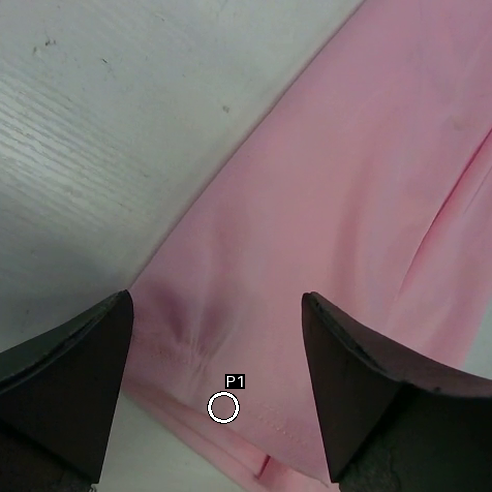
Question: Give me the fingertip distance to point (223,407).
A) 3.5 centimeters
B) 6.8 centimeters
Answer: B) 6.8 centimeters

